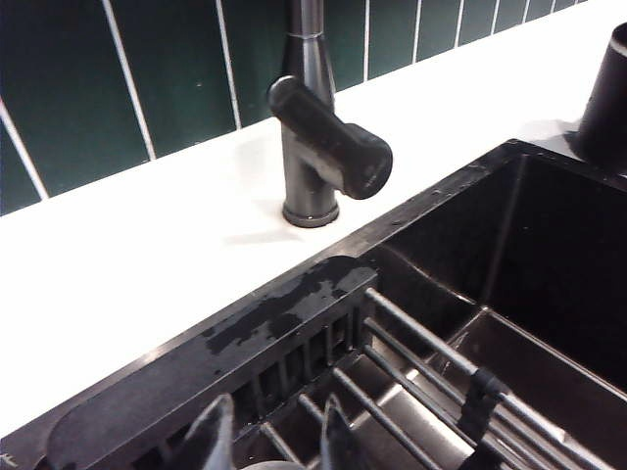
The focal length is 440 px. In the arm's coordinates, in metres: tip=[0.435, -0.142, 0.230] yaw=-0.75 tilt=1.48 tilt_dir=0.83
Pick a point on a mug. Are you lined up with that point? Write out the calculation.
Mug: at (607, 98)
Going straight down, the gripper lands: below the picture
Offset right in the picture ≈ 0.262 m
Offset up in the picture ≈ 0.357 m
Picture right, in the arm's axes = (cos(yaw), sin(yaw)) = (cos(-0.75), sin(-0.75)) = (0.732, -0.682)
Picture up, in the arm's axes = (-sin(yaw), cos(yaw)) = (0.682, 0.732)
Move = offset right × picture right + offset up × picture up = 0.262 × (0.732, -0.682) + 0.357 × (0.682, 0.732) = (0.435, 0.083) m
Target = tip + move = (0.435, -0.142) + (0.435, 0.083) = (0.870, -0.059) m
Distance to move = √(0.435² + 0.083²) = 0.443 m
Lined up (within 0.02 m)? 0.443 ≥ 0.02, so no
